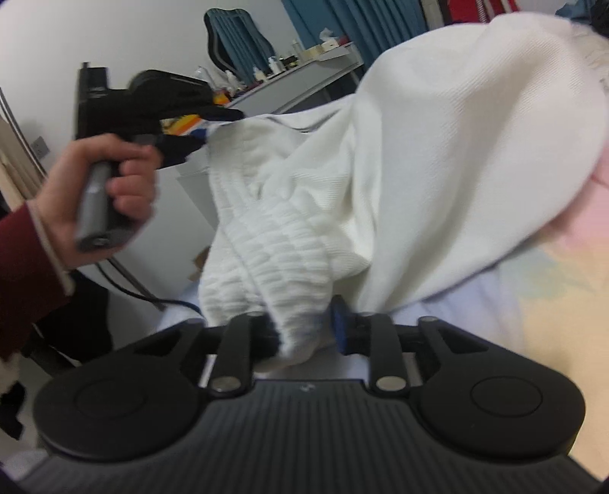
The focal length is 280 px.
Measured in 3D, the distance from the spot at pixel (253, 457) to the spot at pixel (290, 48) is 2.2 metres.
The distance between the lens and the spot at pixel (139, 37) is 1.1 metres.
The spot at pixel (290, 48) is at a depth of 1.7 metres.
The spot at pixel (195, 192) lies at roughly 1.4 metres from the camera.
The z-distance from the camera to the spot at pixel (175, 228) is 1.5 metres.
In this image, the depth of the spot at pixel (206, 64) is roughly 1.4 metres.
